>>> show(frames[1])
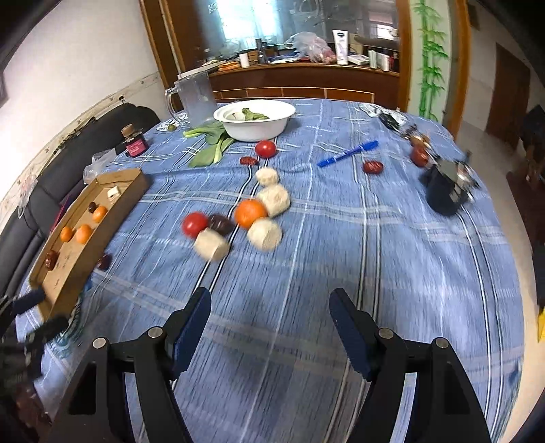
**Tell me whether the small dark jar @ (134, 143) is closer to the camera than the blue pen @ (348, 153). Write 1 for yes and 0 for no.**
0

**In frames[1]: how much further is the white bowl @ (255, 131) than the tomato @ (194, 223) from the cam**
Approx. 10.7 centimetres

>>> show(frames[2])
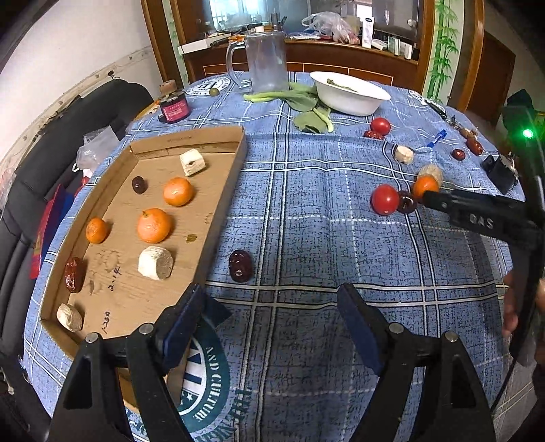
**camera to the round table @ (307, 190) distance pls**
Approx. 21.7 centimetres

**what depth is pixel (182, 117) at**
Approx. 35.7 centimetres

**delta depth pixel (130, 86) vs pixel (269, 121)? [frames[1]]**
Approx. 71.0 centimetres

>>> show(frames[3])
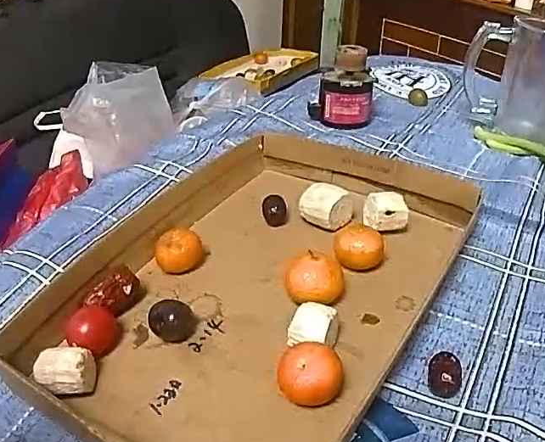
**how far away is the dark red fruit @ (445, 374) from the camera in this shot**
Approx. 26.1 centimetres

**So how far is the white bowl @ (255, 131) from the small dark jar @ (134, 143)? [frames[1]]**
Approx. 34.8 centimetres

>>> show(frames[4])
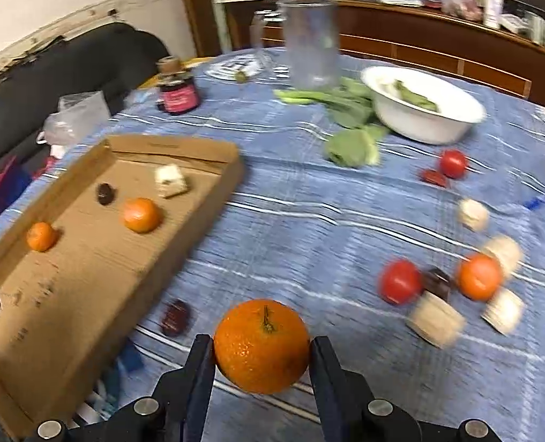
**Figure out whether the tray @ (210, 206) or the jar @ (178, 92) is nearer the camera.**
The tray

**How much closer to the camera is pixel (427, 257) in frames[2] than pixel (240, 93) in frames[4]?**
33.1 centimetres

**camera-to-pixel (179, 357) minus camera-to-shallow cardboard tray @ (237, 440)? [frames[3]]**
Approx. 5.1 centimetres

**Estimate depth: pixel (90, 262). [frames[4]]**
Approx. 26.7 centimetres

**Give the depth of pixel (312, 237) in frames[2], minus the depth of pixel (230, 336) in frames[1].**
2.5 centimetres

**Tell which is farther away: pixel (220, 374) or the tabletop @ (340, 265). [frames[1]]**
The tabletop @ (340, 265)

